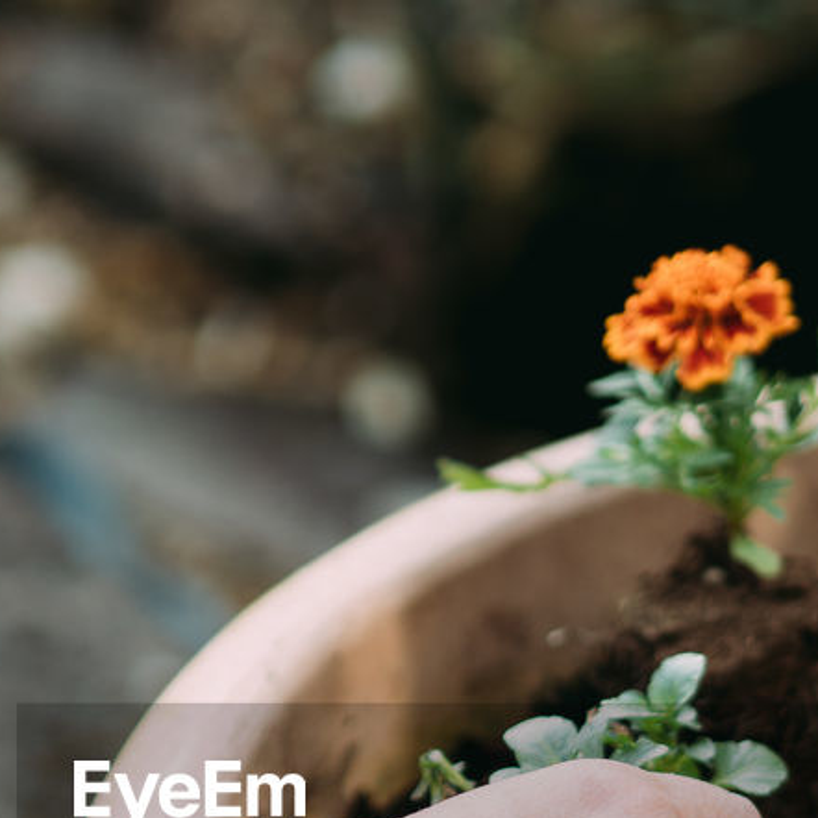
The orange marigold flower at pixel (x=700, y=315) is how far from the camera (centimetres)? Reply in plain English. The range from the camera to the orange marigold flower at pixel (x=700, y=315) is 78.3 centimetres.
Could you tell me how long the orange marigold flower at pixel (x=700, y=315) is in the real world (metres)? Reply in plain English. A ruler laid along the orange marigold flower at pixel (x=700, y=315) would read about 0.050 metres.
